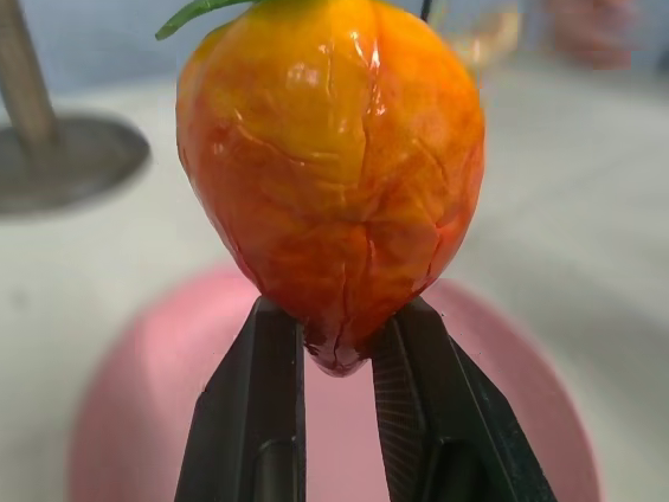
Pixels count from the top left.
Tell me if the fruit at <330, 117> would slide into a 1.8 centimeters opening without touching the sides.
no

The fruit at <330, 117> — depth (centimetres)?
6.0

